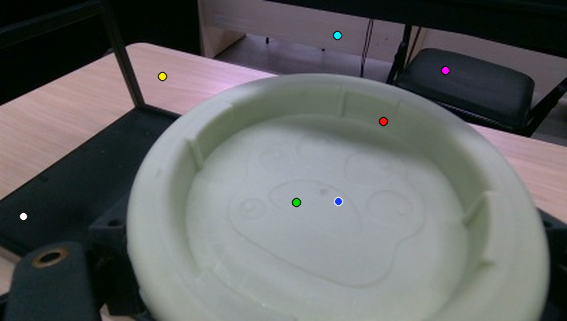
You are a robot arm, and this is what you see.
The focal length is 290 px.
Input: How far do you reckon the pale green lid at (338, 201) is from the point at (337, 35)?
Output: Approximately 1558 mm.
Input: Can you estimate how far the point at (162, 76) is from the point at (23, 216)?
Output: Estimated: 276 mm.
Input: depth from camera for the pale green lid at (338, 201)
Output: Roughly 85 mm.
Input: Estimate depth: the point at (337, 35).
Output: Maybe 1477 mm.
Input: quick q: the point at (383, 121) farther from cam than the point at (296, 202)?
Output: Yep.
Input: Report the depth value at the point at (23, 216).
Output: Roughly 250 mm.
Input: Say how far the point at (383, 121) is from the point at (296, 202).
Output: I get 53 mm.
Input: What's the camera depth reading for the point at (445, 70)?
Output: Somewhere near 998 mm.
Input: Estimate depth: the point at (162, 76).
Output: 457 mm.
